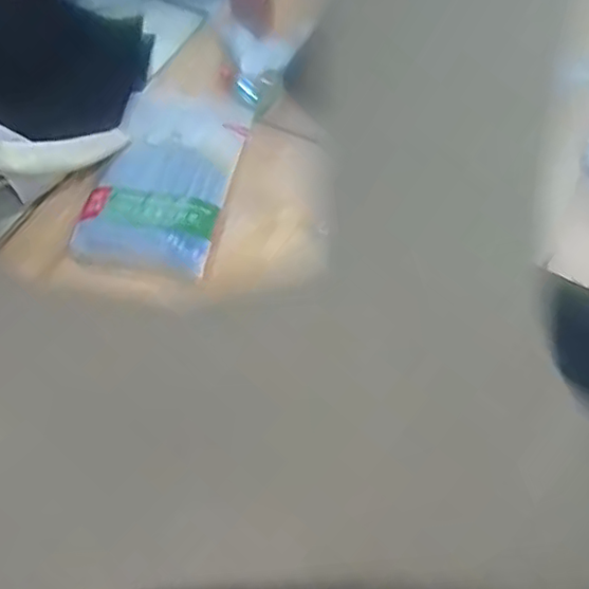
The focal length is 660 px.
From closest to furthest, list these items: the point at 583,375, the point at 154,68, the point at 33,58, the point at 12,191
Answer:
the point at 583,375 → the point at 33,58 → the point at 12,191 → the point at 154,68

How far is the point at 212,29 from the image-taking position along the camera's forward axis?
0.649m

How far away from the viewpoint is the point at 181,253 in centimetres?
51.8

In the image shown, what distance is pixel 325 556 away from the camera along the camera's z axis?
13.18 inches

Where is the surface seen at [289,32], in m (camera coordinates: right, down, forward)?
(-0.005, -0.254, 0.644)

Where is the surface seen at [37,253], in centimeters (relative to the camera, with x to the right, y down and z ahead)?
(-20.4, -3.3, 53.1)

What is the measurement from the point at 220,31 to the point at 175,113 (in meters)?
0.115

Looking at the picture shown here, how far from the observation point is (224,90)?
1.974 feet

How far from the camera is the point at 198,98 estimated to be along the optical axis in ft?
1.951

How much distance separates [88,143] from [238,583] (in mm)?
390

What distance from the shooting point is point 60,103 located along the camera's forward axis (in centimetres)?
53.8

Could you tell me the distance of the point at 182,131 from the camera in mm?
581

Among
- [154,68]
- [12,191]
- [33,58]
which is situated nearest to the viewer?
[33,58]

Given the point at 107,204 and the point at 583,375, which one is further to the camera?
the point at 107,204

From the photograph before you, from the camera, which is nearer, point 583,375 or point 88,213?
point 583,375

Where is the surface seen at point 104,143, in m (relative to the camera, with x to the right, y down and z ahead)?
(-0.165, -0.131, 0.580)

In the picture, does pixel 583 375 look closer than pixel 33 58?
Yes

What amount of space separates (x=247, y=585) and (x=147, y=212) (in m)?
0.299

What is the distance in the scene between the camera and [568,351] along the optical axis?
433 mm

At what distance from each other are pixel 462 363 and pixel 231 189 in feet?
0.945

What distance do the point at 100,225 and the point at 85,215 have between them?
0.023m

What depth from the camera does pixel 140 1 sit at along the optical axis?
681 mm

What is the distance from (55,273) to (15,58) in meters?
0.154
